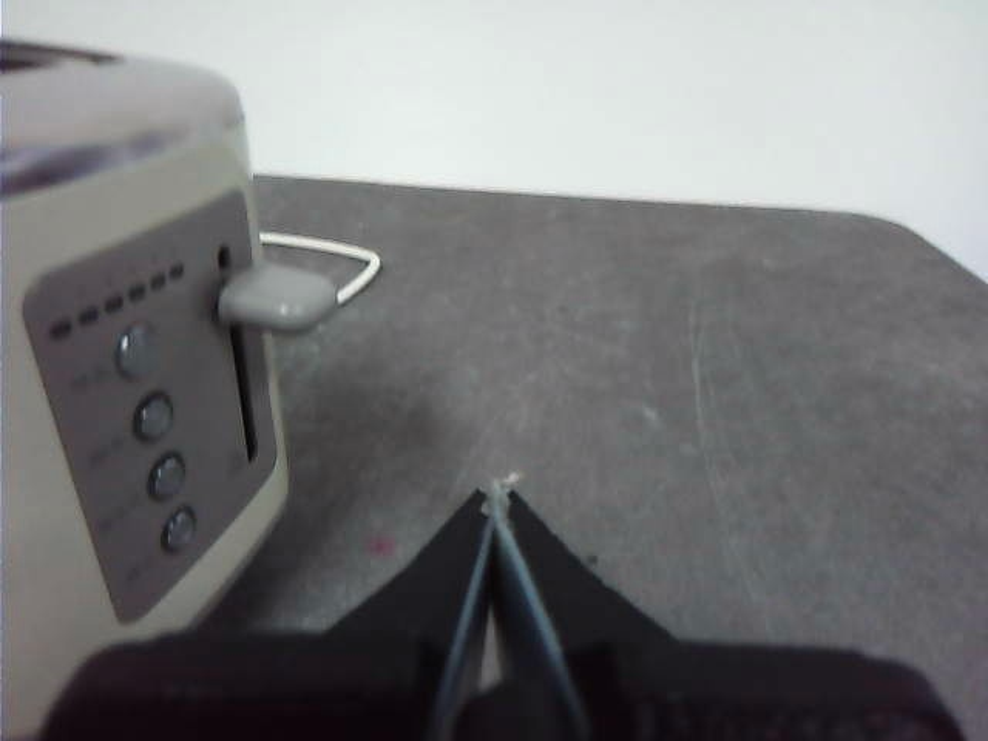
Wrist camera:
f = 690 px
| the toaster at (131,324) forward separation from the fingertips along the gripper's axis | 0.051 m. |
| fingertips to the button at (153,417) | 0.110 m. |
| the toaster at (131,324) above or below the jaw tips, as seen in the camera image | Above. |
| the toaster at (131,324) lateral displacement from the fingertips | 0.093 m to the left. |
